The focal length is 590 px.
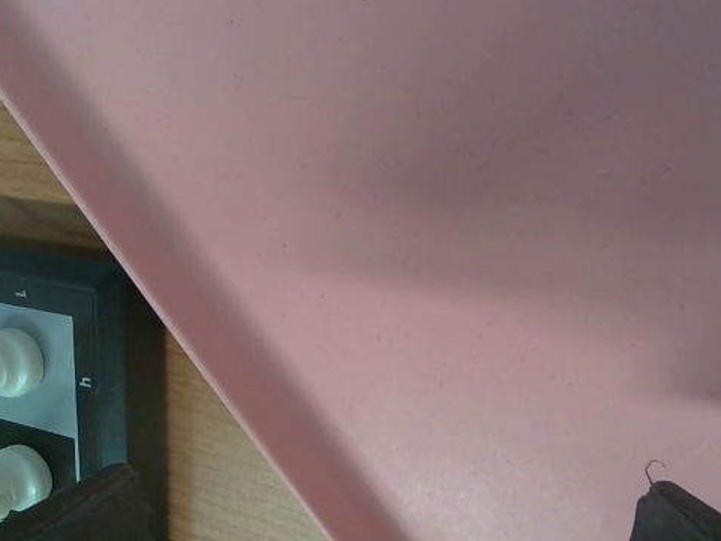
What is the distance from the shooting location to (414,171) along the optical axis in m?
0.12

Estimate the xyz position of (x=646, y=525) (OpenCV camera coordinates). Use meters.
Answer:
(0.042, 0.038, 0.082)

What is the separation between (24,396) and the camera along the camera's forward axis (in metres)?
0.15

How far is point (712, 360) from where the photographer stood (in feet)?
0.36

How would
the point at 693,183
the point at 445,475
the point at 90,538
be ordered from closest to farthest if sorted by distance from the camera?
1. the point at 90,538
2. the point at 693,183
3. the point at 445,475

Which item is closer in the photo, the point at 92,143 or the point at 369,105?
the point at 369,105

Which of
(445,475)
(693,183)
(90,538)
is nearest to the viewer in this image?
(90,538)

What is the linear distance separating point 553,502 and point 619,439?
0.068 feet

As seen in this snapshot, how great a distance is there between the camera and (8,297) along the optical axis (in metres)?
0.15

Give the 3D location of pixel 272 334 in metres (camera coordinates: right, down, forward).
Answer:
(-0.021, 0.016, 0.142)

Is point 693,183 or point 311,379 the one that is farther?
point 311,379

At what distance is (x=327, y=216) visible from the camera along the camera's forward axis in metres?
0.13

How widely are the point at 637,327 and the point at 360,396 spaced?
2.46 inches

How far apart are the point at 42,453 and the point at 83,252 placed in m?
0.05

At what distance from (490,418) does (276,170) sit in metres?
0.07

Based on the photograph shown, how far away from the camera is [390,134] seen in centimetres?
12.5

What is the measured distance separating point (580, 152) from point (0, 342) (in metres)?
0.14

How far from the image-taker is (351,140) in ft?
0.42

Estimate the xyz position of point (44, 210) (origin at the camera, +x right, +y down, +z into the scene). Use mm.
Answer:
(-87, -16, 165)

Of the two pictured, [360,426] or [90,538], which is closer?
[90,538]

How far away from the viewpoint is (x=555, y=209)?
0.379 feet

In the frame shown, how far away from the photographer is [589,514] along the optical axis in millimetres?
122

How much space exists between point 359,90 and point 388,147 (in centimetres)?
1.4
